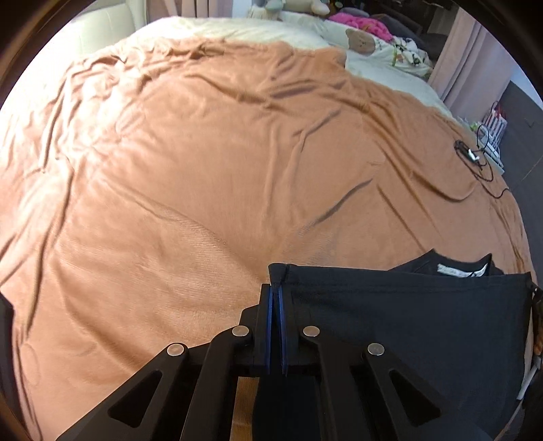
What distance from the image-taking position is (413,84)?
0.664 meters

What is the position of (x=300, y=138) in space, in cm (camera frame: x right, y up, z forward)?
(3.6, 13.0, 25.6)

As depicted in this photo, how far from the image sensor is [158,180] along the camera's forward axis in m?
0.197

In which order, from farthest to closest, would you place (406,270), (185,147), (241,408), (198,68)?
1. (198,68)
2. (185,147)
3. (406,270)
4. (241,408)

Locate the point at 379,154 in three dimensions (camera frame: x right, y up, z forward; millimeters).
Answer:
(164, 125, 274)

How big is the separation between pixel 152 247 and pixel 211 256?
5.7 cm

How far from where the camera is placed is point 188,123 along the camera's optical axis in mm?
247

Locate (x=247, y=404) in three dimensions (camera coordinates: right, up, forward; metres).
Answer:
(-0.018, -0.121, 0.112)

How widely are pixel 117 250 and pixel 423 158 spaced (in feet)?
1.516

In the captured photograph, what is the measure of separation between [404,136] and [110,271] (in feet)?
1.529

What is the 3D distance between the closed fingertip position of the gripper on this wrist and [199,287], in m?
0.062

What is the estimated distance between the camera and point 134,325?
126mm

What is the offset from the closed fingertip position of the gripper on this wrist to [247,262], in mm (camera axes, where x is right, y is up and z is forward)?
(-21, 13, 37)

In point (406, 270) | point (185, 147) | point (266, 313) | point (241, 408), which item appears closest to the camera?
point (266, 313)

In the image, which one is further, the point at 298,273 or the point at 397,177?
the point at 397,177

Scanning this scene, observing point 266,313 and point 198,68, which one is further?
point 198,68

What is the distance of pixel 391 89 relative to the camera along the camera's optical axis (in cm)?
46.8

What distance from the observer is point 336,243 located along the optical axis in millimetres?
195

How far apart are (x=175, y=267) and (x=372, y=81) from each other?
715mm

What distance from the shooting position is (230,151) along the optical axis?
9.11 inches

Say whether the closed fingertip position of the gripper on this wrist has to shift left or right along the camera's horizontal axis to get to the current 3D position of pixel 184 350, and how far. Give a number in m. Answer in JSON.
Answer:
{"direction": "left", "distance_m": 0.032}

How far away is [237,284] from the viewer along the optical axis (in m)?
0.158

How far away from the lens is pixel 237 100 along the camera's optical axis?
0.900 ft

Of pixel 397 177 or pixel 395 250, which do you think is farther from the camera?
pixel 397 177

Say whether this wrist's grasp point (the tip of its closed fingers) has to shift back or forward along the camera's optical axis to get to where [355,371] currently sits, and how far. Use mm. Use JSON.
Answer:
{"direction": "back", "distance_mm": 70}

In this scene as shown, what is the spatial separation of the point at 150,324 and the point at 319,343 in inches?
5.12

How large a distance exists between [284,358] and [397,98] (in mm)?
658
